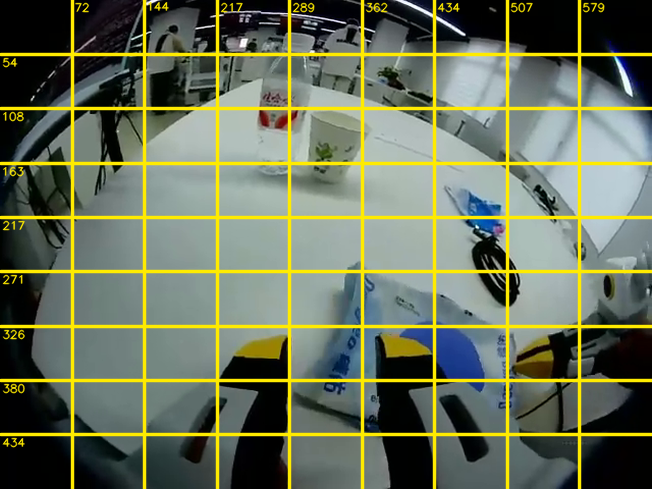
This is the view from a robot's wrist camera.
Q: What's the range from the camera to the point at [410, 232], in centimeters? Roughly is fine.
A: 26 centimetres
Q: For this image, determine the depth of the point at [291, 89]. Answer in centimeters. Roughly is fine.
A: 18 centimetres
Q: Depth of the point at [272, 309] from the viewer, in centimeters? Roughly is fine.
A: 15 centimetres
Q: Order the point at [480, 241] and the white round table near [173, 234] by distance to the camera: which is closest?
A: the white round table near [173, 234]
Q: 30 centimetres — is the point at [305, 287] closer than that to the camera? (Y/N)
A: Y
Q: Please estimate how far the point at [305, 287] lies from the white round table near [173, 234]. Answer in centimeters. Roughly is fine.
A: 14 centimetres
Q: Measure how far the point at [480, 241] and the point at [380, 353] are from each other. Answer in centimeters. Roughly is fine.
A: 28 centimetres
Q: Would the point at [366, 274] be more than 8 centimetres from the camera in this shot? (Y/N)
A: Y
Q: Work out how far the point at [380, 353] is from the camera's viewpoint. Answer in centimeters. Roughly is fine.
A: 9 centimetres
